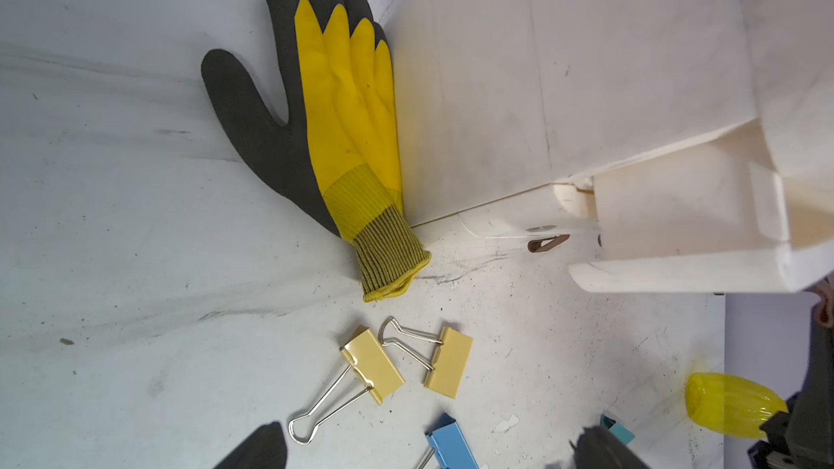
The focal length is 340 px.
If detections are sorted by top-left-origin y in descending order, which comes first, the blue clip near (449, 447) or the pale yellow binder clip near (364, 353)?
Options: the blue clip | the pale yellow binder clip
the blue clip
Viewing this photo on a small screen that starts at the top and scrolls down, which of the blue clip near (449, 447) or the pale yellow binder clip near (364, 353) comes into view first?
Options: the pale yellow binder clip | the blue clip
the pale yellow binder clip
